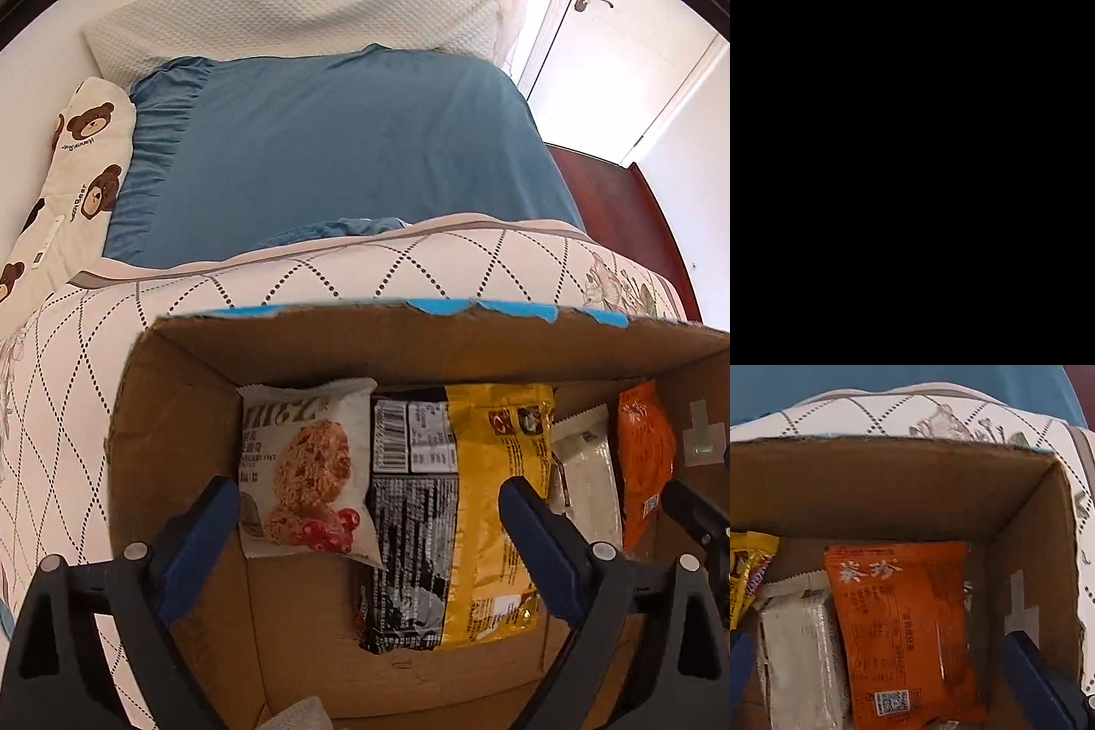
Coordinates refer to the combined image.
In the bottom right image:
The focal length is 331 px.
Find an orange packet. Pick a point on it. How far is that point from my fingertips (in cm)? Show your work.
Where the fingertips would meet: pixel (878, 632), depth ≈ 12.9 cm
Orange packet: pixel (906, 639), depth ≈ 16.7 cm
Ahead = object depth - fingertip depth = 16.7 - 12.9 = 3.8 cm
Right of the fingertips ≈ 1.5 cm
Down from the fingertips ≈ 1.5 cm
Distance = √(ahead² + right² + down²) = √(3.8² + 1.5² + 1.5²) = 4.4 cm
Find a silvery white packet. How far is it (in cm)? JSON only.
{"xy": [801, 671], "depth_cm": 17.3}
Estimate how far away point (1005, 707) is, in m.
0.146
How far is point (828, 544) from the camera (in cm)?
20.7
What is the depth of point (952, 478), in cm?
12.9
